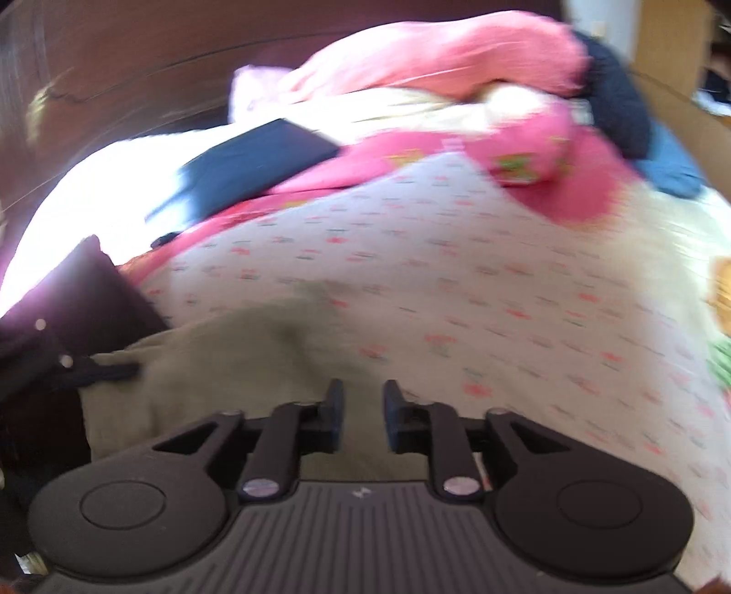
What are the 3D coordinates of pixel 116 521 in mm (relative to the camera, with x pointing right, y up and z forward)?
(-42, -37, 38)

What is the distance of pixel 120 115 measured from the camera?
0.413 metres

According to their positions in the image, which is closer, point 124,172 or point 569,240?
point 569,240

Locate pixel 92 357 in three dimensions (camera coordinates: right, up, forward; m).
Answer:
(-0.159, -0.030, 0.153)

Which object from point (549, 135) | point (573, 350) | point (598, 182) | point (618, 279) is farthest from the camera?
point (549, 135)

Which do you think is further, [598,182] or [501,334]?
[598,182]

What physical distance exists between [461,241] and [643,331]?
0.186 m

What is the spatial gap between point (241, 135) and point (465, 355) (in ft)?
1.334

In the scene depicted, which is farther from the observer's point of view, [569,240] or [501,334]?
[569,240]

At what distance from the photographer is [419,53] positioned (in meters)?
0.361

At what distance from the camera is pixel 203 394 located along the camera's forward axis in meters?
0.142

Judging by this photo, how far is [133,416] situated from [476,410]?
189 mm

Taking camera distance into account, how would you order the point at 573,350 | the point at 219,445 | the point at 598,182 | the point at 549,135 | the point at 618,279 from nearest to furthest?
the point at 219,445, the point at 573,350, the point at 618,279, the point at 598,182, the point at 549,135

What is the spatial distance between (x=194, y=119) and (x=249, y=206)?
36.6 cm

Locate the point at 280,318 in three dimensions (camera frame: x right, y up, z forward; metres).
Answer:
(-0.043, -0.006, 0.179)

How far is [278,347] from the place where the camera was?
16.4cm

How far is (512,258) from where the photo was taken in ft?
0.895

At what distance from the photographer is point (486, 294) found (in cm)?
24.7

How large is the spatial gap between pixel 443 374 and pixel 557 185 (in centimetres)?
32.3

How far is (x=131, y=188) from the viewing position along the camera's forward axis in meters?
0.364

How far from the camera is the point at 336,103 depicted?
0.411m

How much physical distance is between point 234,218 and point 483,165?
282 mm

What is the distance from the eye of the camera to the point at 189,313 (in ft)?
0.727
